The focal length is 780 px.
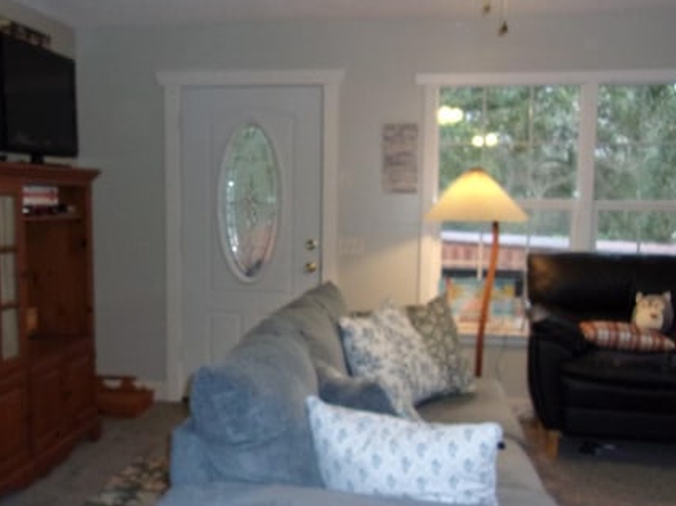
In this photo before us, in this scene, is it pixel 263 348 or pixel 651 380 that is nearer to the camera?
pixel 263 348

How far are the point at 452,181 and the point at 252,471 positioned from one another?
3.19 meters

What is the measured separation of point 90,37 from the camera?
482cm

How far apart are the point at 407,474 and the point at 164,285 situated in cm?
341

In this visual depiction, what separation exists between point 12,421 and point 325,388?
5.69 ft

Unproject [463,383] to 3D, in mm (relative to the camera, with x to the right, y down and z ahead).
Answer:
(529, 551, 3310)

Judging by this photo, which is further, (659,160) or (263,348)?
(659,160)

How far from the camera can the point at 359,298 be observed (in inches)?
187

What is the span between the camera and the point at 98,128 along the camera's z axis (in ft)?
15.9

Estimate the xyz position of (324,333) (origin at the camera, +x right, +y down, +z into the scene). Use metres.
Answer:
(-0.05, 0.28, 2.72)

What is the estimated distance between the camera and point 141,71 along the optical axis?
189 inches

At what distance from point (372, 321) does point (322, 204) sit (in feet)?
5.71

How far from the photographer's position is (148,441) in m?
4.10

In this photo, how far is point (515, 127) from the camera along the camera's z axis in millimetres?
4677

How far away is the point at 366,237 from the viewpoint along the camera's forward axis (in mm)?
4729

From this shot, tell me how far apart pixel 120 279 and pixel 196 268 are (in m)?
0.50

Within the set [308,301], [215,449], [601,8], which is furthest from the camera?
[601,8]

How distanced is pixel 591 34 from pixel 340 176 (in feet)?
5.30

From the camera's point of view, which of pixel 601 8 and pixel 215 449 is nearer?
pixel 215 449

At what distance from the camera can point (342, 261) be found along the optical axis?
475cm

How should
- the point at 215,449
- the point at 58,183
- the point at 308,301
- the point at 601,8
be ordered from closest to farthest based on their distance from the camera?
the point at 215,449, the point at 308,301, the point at 58,183, the point at 601,8

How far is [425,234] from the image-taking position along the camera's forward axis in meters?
4.69

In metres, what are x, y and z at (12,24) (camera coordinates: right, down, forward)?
(-1.72, -1.20, 4.12)
